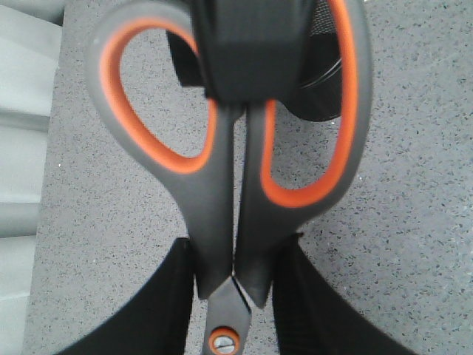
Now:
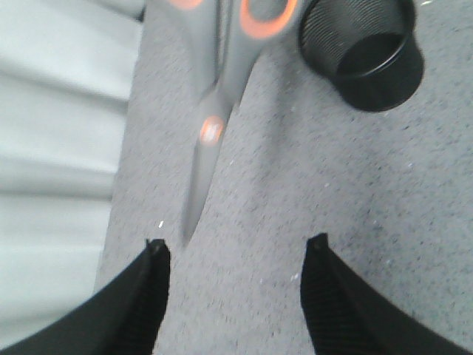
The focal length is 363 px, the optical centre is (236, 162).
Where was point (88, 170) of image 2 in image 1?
[4, 201]
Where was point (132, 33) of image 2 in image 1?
[48, 39]
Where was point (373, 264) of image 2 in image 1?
hidden
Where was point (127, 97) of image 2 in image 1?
[47, 113]
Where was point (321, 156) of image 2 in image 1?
hidden
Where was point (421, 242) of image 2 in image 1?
[378, 260]
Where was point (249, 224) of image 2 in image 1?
hidden
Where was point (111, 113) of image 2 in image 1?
[28, 132]
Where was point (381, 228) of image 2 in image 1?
[336, 247]
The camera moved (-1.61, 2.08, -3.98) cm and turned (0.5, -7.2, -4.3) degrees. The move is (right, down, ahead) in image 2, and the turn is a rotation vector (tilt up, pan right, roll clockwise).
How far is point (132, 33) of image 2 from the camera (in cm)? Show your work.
Same point in image 1: (48, 39)
Lens distortion: small
With the camera's turn undone = (48, 39) rotated by (-0.5, 7.2, 4.3) degrees = (112, 38)
Disparity in x = 112 - 132 = -20 px
Pixels from centre = 112 - 236 = -124 px
Depth = (focal length * move right - pixels from centre * move ahead) / disparity = (363 * (-1.61) - (-124) * (-3.98)) / (-20) = (-584.43 - 493.52) / (-20) = -1077.95 / (-20) = 53.9 cm
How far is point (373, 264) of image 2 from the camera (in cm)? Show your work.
Same point in image 1: hidden, so can't triangulate
Depth by eye ≈ 32.9 cm
